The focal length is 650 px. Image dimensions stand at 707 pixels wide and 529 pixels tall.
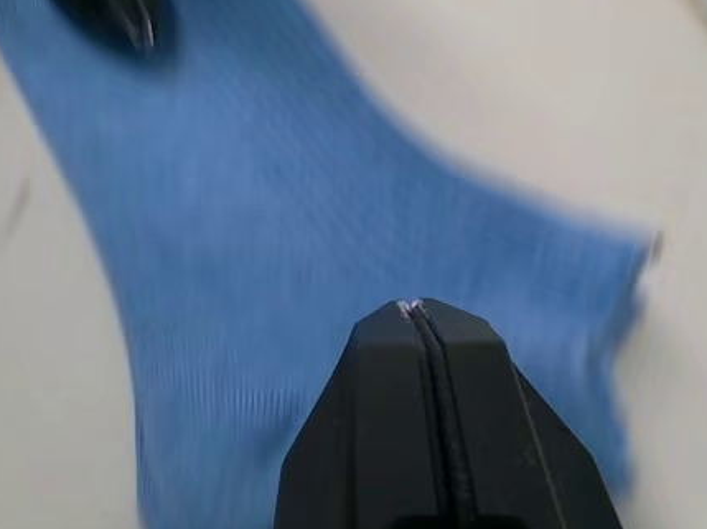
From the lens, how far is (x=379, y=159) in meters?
0.16

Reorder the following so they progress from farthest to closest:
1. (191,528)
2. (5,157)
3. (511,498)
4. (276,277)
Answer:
(5,157), (276,277), (191,528), (511,498)

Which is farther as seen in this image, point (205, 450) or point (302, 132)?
point (302, 132)

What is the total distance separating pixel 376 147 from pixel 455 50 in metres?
0.05

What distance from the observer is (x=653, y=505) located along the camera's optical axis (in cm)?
11.4

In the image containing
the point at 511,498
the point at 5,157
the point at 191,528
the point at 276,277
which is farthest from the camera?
the point at 5,157

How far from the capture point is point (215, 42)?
0.18 m

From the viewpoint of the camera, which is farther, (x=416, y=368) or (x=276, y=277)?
(x=276, y=277)

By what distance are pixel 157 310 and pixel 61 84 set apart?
8.0cm

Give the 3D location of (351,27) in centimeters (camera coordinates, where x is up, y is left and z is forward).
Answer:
(7.3, 0.1, 19.5)

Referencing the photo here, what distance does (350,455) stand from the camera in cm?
6.2

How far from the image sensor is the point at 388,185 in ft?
0.50

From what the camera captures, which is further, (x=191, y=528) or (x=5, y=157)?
(x=5, y=157)

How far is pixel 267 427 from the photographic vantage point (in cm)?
11.6

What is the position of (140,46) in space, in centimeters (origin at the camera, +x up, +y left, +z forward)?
(5.9, 5.8, 17.3)

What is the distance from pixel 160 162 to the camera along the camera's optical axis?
16.0 cm

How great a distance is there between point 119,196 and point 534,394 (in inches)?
4.75

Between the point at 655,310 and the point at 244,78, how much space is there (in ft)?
0.38

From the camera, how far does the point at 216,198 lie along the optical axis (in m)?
0.15

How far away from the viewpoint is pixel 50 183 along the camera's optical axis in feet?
0.54

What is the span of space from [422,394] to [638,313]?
0.09 metres

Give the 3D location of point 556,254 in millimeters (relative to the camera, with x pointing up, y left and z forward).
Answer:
(2, -42, 135)

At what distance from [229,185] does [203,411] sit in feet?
0.18
